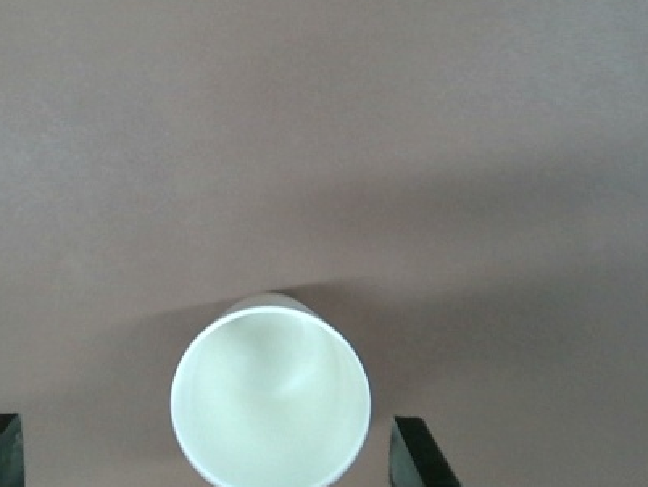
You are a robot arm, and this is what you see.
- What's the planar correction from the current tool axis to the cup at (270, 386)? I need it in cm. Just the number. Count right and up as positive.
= (2.3, -3.9)
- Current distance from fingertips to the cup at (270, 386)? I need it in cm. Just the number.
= 15.9
